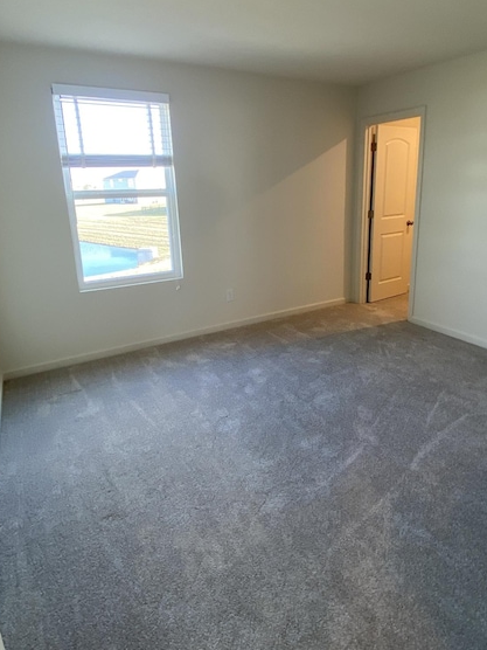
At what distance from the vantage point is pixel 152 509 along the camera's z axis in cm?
204

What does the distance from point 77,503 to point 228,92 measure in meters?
3.41

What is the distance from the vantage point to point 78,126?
123 inches

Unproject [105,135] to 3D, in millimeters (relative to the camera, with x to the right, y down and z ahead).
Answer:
(-1129, -1578, 3236)

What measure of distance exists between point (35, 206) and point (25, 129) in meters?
0.57

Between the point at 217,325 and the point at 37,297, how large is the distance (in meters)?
1.65

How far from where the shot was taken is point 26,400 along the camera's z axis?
9.95 feet

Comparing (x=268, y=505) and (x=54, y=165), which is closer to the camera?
(x=268, y=505)

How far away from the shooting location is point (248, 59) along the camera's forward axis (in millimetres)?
3159

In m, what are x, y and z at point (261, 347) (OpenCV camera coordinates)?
(0.17, 0.18, 3.76)

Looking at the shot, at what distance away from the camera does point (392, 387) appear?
9.68ft

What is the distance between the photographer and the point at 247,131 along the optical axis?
374 cm

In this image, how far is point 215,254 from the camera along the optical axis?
3.96m

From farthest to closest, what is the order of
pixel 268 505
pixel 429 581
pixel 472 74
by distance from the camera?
pixel 472 74 → pixel 268 505 → pixel 429 581

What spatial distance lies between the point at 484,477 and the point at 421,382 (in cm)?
98

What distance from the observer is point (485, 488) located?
6.64 ft

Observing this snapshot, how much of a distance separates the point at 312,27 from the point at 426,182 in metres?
1.90

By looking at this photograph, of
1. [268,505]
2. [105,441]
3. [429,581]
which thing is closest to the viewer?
[429,581]

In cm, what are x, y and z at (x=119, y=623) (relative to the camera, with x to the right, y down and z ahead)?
(-42, 101, 155)

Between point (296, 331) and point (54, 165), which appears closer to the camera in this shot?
point (54, 165)

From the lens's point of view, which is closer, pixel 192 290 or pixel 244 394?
pixel 244 394

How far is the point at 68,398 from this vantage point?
304 cm

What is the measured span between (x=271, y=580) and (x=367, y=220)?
3.90 m
